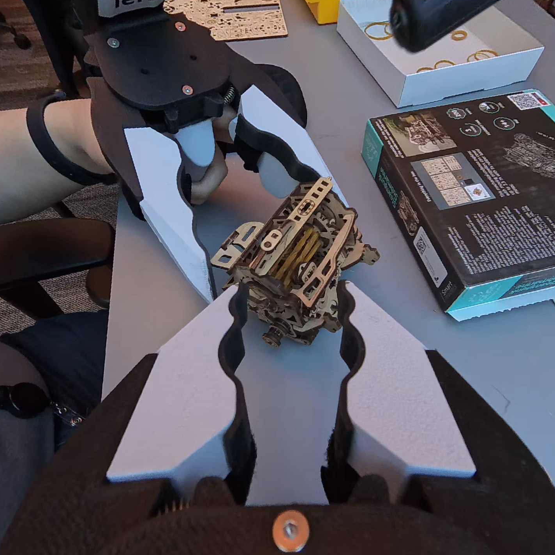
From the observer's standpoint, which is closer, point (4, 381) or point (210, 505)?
point (210, 505)

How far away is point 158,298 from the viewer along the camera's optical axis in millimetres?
252

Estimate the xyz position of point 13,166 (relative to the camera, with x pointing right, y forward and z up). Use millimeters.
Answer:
(-217, 287, 88)

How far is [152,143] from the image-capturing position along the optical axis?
182 mm

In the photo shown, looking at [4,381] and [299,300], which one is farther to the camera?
[4,381]

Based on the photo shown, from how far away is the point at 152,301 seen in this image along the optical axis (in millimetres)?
251

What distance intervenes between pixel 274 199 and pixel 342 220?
0.355 feet

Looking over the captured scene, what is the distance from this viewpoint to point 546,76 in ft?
1.264

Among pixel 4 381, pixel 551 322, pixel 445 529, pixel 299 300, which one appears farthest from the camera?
pixel 4 381

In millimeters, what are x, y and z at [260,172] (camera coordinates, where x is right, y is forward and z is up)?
(-11, 246, 76)

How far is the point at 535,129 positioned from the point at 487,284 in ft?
0.574

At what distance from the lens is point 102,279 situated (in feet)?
3.679

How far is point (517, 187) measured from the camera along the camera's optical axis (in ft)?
0.780

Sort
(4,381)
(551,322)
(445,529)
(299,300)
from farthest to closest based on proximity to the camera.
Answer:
(4,381) > (551,322) > (299,300) > (445,529)

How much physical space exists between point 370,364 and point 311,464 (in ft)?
0.432

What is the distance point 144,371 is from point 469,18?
0.166 metres

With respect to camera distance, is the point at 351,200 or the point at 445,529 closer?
the point at 445,529

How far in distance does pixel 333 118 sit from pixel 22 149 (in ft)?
0.945

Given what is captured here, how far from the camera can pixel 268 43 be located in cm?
45.5

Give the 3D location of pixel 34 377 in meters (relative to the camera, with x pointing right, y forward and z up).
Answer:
(-0.242, 0.322, -0.103)

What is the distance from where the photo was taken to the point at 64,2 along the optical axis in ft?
2.958

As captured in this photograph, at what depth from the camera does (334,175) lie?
1.032 feet

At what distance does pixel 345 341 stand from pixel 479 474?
0.177 ft
